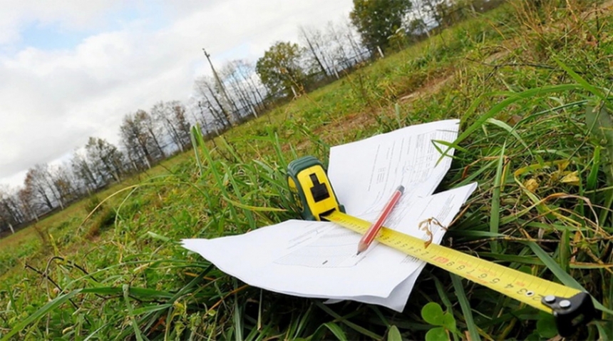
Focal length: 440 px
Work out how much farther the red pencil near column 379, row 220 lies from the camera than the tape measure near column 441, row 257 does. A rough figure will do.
3 inches

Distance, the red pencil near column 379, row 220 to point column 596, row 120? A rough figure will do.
7 inches

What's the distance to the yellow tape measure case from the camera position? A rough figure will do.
19 inches

